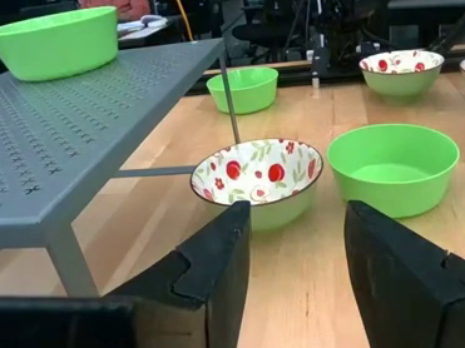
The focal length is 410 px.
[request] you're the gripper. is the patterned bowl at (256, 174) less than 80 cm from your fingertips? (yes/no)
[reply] Yes.
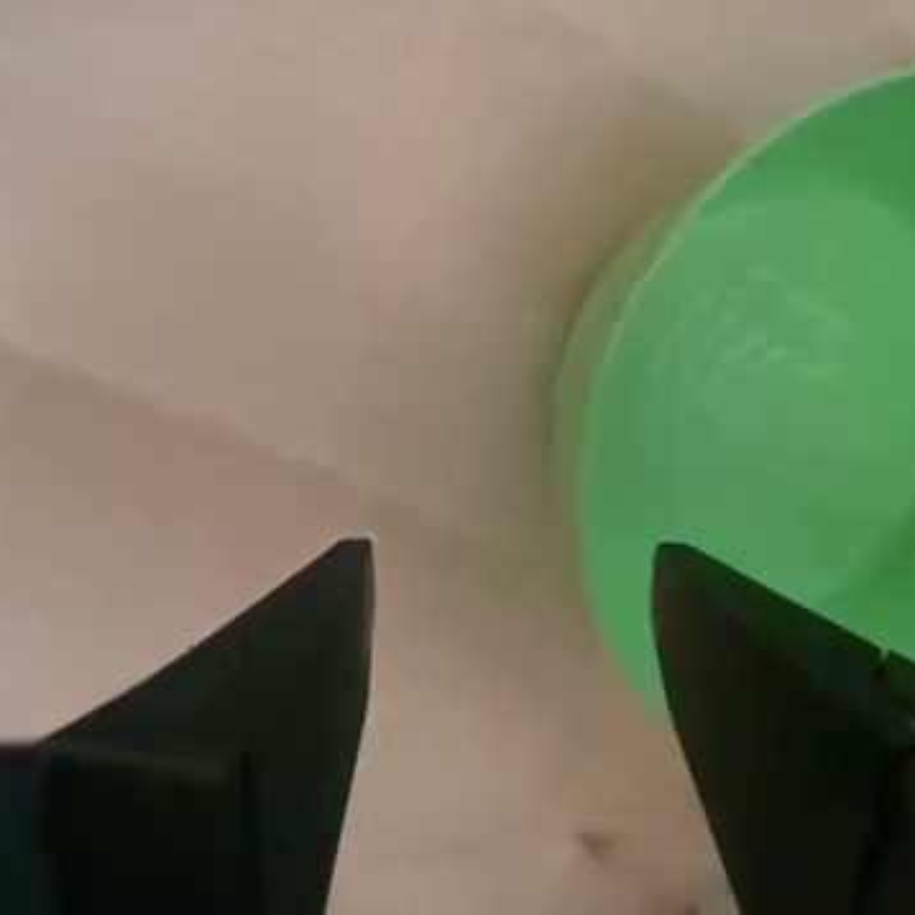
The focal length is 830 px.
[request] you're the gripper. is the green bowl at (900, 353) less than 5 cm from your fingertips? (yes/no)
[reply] No.
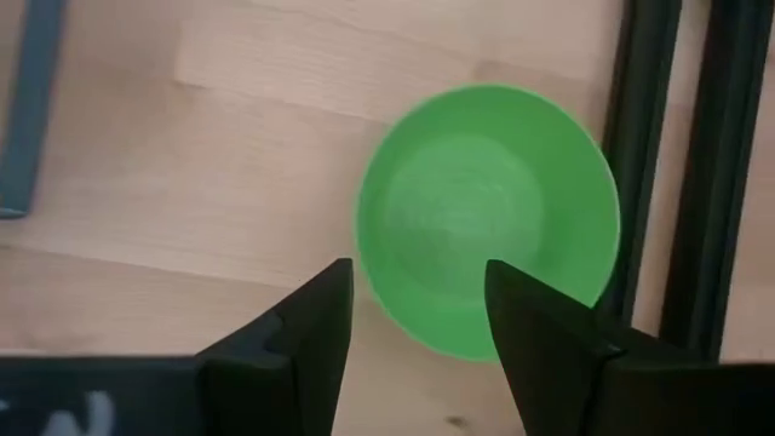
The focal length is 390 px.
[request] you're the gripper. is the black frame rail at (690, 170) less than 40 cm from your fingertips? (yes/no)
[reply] Yes.
